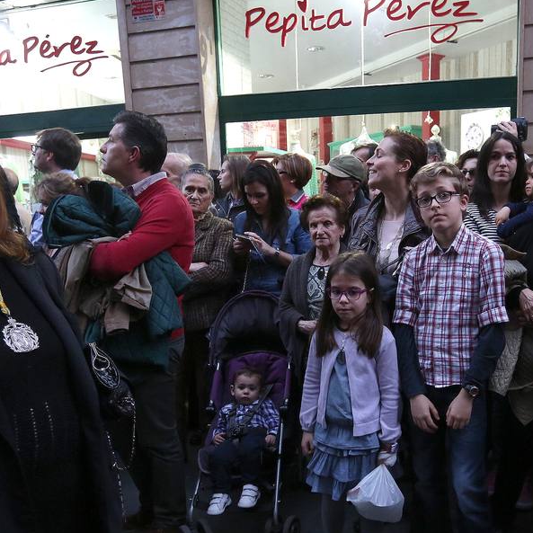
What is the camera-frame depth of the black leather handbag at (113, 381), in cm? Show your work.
Edges: (95, 343), (117, 419)
Real span across the view ~ 27.0 cm
Span in the image = sqrt((117 - 95)**2 + (419 - 343)**2) = 79 px
Focal length ~ 650 px
Distance from the camera = focal length * real span / span in the image = 650 * 27.0 / 79 = 222.2 cm
